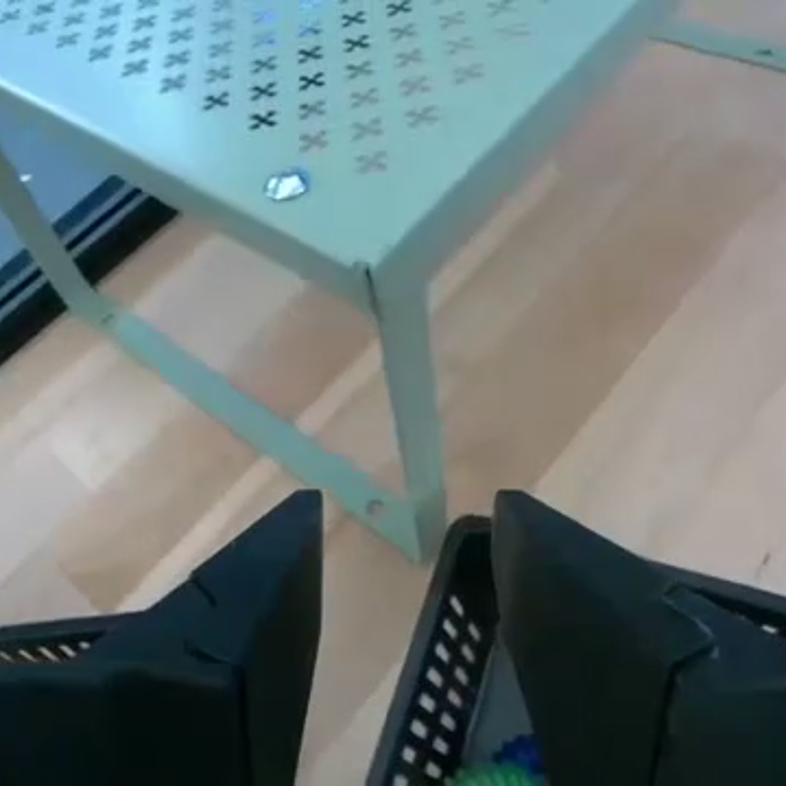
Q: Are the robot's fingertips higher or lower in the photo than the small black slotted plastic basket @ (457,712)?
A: higher
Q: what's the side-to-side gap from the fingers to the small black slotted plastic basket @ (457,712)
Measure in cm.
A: 2.4 right
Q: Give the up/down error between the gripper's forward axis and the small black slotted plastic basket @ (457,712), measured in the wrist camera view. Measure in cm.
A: 10.2 down
